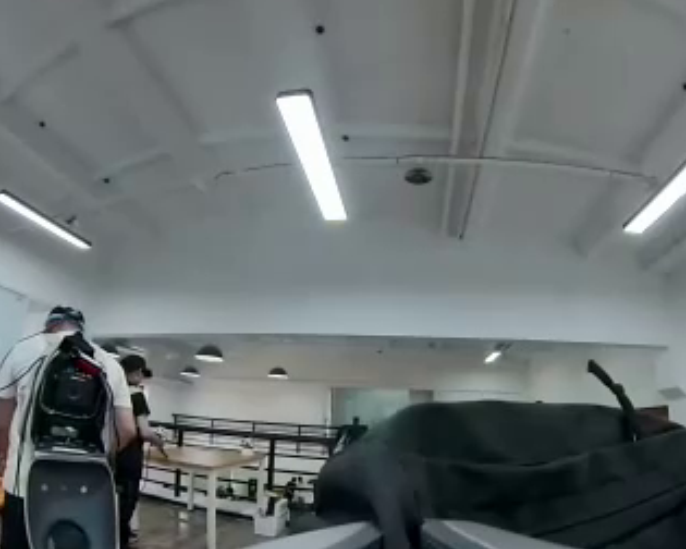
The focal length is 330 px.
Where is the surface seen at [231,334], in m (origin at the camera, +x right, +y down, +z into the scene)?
(-1.375, 0.691, 4.002)

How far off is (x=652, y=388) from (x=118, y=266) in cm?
824.8

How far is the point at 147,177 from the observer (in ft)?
12.903

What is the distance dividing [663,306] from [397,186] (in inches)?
151.69

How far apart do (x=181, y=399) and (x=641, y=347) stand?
7.280m

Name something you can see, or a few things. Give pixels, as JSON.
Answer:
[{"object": "bag", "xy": [556, 465]}]

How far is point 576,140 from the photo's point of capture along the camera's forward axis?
2.553 meters

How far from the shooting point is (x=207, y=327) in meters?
4.090

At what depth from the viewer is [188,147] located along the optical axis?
3.482m

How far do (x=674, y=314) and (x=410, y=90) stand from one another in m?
4.274

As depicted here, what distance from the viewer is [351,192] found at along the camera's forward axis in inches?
152.82

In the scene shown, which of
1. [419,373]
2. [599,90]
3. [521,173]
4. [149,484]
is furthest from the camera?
[419,373]

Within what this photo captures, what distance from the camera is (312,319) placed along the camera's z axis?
12.716ft

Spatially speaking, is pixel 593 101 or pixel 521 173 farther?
pixel 521 173

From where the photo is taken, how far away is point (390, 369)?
503.5 centimetres

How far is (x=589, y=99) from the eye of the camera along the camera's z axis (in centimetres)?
218.5

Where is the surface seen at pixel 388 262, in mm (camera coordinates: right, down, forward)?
(545, -154, 4023)

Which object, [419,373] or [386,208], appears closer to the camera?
[386,208]
